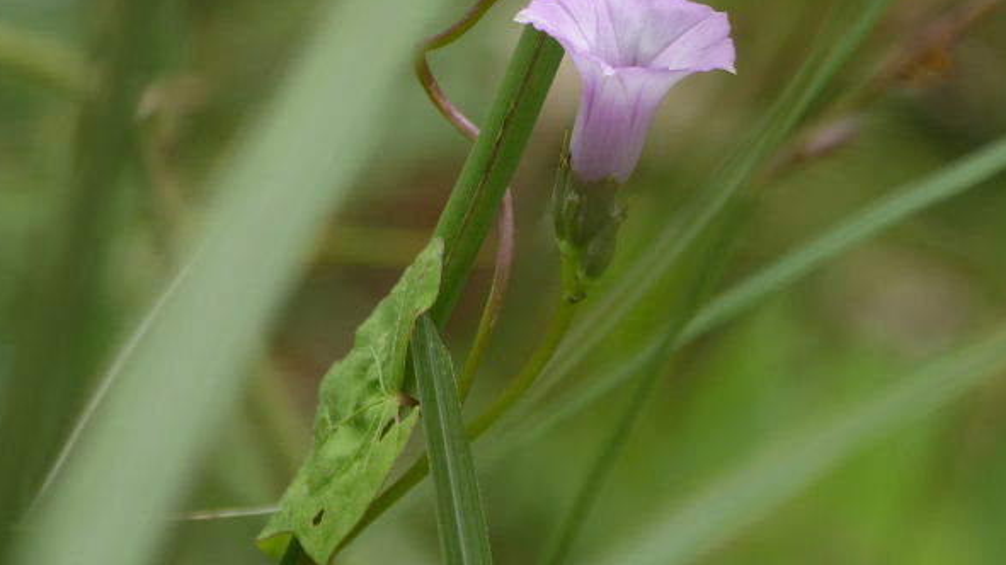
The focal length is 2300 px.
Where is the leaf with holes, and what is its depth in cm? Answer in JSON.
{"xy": [356, 422], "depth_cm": 18.5}
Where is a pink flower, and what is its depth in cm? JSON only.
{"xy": [625, 62], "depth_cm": 19.8}
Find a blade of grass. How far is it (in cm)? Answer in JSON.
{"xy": [540, 46], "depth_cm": 18.6}
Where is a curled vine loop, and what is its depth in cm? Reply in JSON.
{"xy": [470, 128], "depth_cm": 20.1}
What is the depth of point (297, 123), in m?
0.144
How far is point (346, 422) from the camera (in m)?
0.185
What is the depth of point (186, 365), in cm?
13.4
